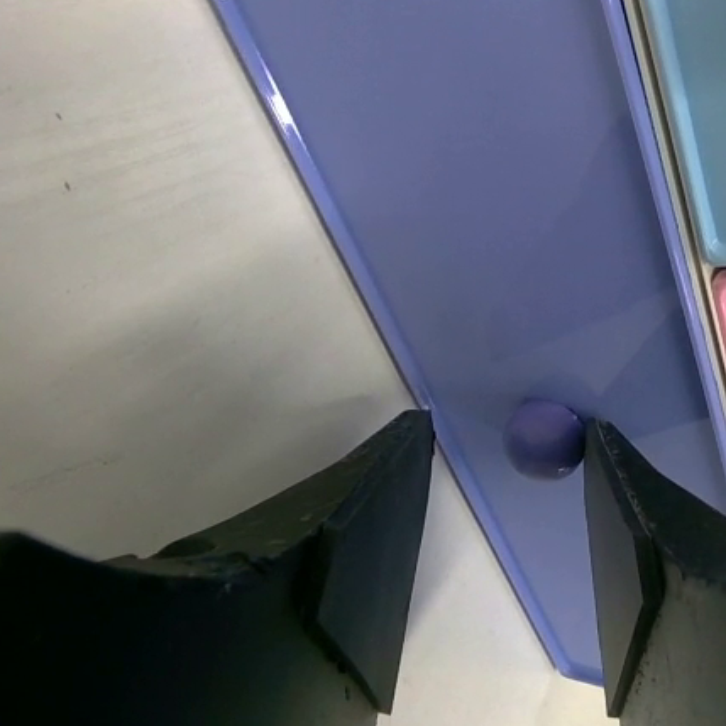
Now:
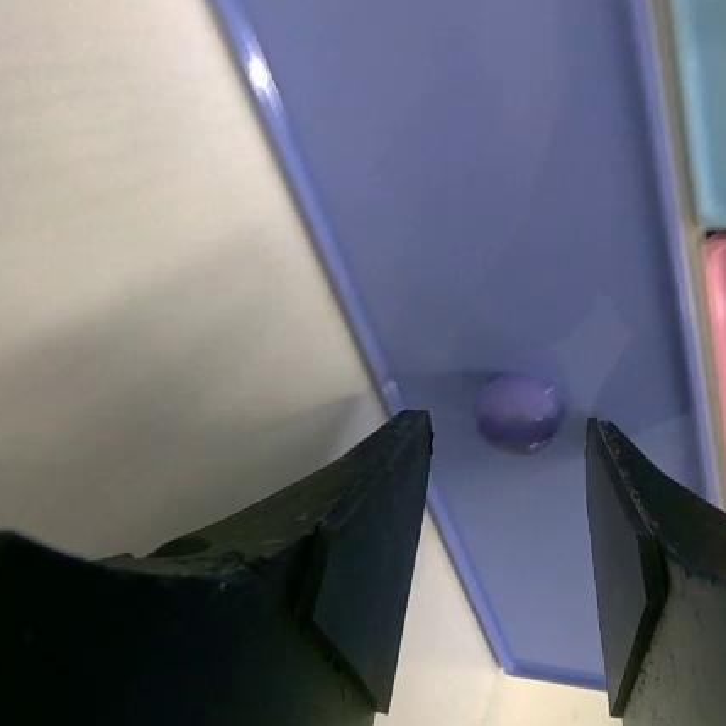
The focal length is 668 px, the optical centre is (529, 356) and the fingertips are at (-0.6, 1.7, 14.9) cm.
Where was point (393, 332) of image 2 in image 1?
[426, 348]
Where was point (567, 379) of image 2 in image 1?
[587, 395]
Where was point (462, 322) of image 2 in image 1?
[485, 336]
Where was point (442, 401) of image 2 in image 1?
[472, 415]
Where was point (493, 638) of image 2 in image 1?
[546, 641]
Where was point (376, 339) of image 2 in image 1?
[410, 353]
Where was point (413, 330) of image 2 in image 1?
[444, 348]
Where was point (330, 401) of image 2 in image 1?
[364, 407]
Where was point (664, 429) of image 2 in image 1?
[688, 447]
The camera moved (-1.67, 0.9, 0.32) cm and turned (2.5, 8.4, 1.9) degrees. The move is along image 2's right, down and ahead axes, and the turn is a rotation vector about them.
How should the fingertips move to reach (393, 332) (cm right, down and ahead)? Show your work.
Same point in image 1: (426, 348)
Lens distortion: small
Without the rotation = (426, 348) rotated by (-2.5, -8.4, -1.9) degrees = (323, 383)
Parallax in x = 323 - 393 = -70 px
Pixels from centre = 323 - 529 = -206 px
Depth = (focal length × move right - pixels from centre × move ahead) / parallax = (668 × (-1.67) - (-206) × 0.32) / (-70) = (-1115.56 - (-65.92)) / (-70) = -1049.64 / (-70) = 15.0 cm
Right of the camera = (x - centre x) × depth / focal length = (393 - 529) × 15.0 / 668 = -3.1 cm
Down from the camera = (y - centre y) × depth / focal length = (332 - 356) × 15.0 / 668 = -0.5 cm
Offset = (right, down, depth) - fingertips = (-3.1, -0.5, 15.0) - (-0.6, 1.7, 14.9) = (-2.5, -2.2, 0.1) cm
If I closed now, would that point be between the fingertips? no
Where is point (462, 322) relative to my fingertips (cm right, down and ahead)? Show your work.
Same point in image 1: (485, 336)
Lens distortion: small
Without the rotation = (485, 336) rotated by (-2.5, -8.4, -1.9) degrees = (385, 368)
Parallax in x = 385 - 462 = -77 px
Pixels from centre = 385 - 529 = -144 px
Depth = (focal length × move right - pixels from centre × move ahead) / parallax = (668 × (-1.67) - (-144) × 0.32) / (-77) = (-1115.56 - (-46.08)) / (-77) = -1069.48 / (-77) = 13.9 cm
Right of the camera = (x - centre x) × depth / focal length = (462 - 529) × 13.9 / 668 = -1.4 cm
Down from the camera = (y - centre y) × depth / focal length = (322 - 356) × 13.9 / 668 = -0.7 cm
Offset = (right, down, depth) - fingertips = (-1.4, -0.7, 13.9) - (-0.6, 1.7, 14.9) = (-0.8, -2.4, -1.0) cm
If I closed now, would that point be between the fingertips? no
